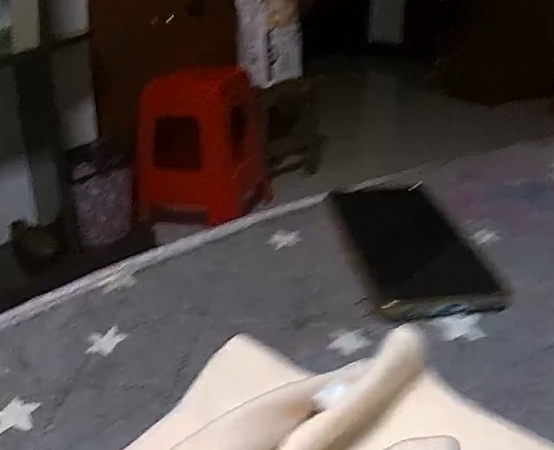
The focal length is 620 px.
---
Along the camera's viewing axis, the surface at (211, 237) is 1.4 feet out.
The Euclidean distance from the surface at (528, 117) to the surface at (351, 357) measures 11.7 feet.
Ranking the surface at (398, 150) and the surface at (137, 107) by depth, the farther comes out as the surface at (398, 150).
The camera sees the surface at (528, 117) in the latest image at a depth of 11.3 feet.
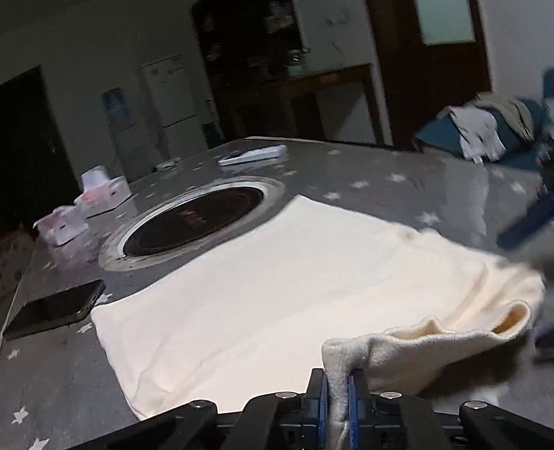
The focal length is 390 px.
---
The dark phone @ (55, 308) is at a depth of 1.4 feet.
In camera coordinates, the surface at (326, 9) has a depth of 8.8 feet.
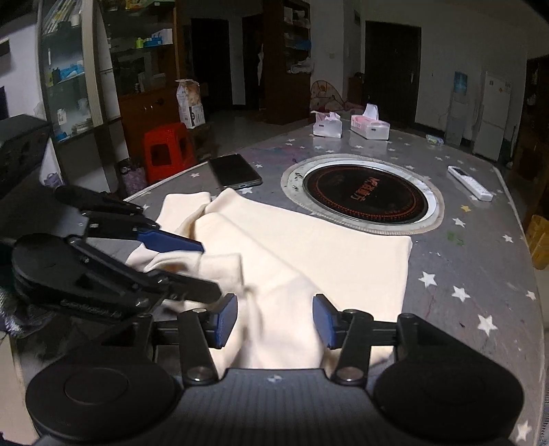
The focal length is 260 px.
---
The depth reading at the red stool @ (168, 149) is 5.9 feet.
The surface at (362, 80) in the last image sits 11.8 feet from the camera.
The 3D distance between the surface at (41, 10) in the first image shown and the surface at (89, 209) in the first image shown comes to 2.0 feet.
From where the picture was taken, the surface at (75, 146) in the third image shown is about 4.4 feet away.
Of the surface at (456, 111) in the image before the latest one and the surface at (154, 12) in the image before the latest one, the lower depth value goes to the surface at (456, 111) in the image before the latest one.
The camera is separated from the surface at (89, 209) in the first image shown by 5.8 feet.
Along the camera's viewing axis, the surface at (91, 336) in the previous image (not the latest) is 1.2 feet out.
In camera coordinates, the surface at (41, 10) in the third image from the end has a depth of 4.9 feet.
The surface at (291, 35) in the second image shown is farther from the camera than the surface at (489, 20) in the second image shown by 5.4 feet.
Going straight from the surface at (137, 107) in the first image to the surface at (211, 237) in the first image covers 5.7 feet.
